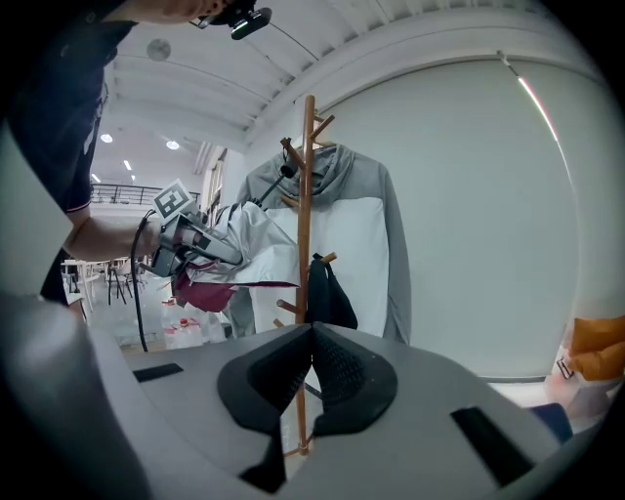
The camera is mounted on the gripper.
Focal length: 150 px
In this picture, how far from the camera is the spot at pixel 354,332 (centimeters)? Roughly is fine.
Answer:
Around 9 cm.
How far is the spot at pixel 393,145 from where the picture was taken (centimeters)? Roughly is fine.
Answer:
77 cm from the camera.
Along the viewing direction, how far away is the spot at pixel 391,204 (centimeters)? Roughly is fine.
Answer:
Roughly 35 cm from the viewpoint.
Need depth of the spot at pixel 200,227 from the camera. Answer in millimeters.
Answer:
It's roughly 226 mm from the lens.
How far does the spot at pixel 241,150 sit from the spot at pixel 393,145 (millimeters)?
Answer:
2206 mm or so.
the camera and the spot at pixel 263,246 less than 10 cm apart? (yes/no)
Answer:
no
